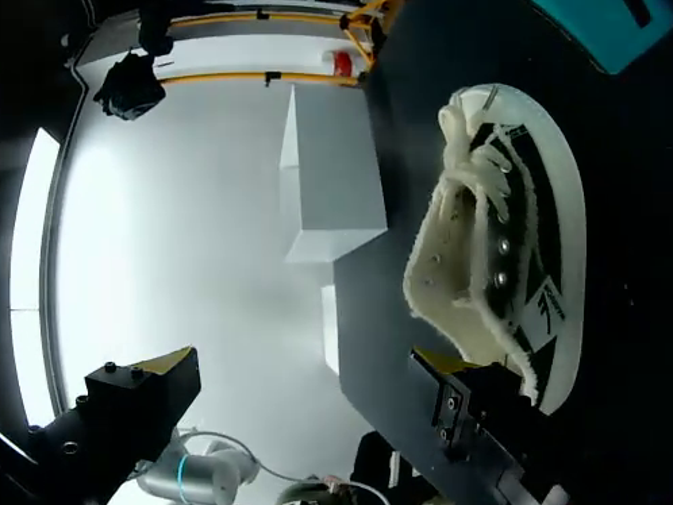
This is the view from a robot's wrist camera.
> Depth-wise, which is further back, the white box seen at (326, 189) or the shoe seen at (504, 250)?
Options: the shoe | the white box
the white box
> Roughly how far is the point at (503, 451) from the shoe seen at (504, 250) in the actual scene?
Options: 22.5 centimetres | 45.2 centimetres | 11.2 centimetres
11.2 centimetres
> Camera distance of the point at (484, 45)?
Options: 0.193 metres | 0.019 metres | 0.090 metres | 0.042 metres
0.193 metres
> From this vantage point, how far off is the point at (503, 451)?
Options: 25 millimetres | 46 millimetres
46 millimetres
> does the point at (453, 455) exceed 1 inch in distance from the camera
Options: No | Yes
Yes
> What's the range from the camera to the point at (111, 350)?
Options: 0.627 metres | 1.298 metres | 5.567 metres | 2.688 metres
1.298 metres
